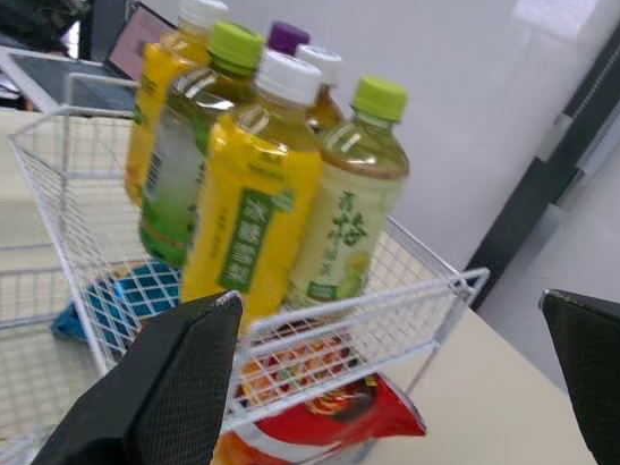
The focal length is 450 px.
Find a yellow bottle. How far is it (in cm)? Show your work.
Pixel: (252, 216)
Opposite edges: (204, 180), (313, 202)
Span in the image = sqrt((313 - 204)**2 + (202 - 180)**2) = 111 px
True span ~ 6.1 cm
Depth = focal length * true span / span in the image = 450 * 6.1 / 111 = 24.7 cm
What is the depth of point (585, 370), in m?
0.086
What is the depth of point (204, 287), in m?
0.258
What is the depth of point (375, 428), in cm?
32.0
